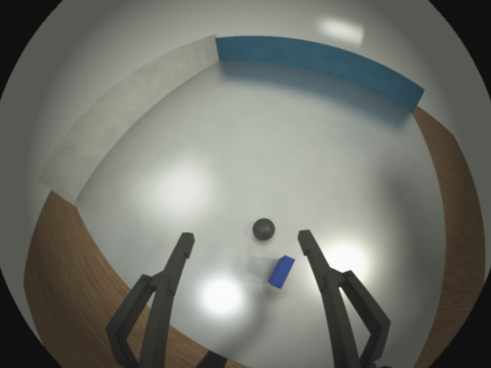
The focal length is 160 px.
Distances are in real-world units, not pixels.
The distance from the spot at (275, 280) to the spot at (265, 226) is 3.7 inches.
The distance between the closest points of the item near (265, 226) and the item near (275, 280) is 1.5 inches.
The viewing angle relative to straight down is 31°.
